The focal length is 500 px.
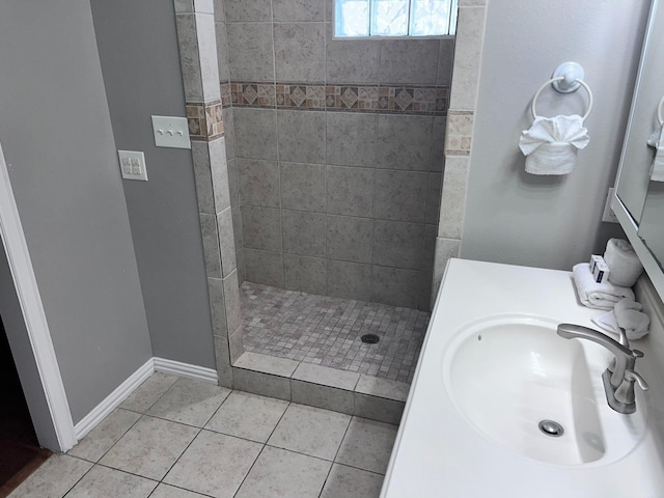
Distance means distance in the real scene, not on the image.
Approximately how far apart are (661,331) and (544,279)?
442 millimetres

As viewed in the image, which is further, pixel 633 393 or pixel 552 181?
pixel 552 181

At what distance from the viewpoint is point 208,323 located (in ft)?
7.48

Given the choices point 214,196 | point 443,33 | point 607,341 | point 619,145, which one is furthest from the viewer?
point 443,33

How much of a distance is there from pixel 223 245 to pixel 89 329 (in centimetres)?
65

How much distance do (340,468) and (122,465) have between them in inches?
33.7

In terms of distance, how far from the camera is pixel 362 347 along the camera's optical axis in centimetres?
252

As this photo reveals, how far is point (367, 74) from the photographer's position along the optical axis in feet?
8.31

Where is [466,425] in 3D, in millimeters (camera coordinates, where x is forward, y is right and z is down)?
(1030, 279, 367)

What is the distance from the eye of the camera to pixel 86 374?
2070 millimetres

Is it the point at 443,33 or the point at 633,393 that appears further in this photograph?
the point at 443,33

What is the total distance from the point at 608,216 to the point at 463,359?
0.76 meters

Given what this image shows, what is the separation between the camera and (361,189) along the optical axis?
2777mm

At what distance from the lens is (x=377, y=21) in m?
2.49

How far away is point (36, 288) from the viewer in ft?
5.83

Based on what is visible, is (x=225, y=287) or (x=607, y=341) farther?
(x=225, y=287)

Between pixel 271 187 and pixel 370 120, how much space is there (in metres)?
0.72

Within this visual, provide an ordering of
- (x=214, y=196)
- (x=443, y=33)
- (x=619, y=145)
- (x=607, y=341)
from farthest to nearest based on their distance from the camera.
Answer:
(x=443, y=33) → (x=214, y=196) → (x=619, y=145) → (x=607, y=341)

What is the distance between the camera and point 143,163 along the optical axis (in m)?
2.04

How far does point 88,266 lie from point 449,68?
1866 mm

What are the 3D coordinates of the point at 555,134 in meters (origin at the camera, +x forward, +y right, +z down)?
(1.54, 0.70, -0.36)

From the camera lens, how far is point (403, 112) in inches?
100

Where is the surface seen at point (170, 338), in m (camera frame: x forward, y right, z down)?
(2.39, -0.78, 0.43)
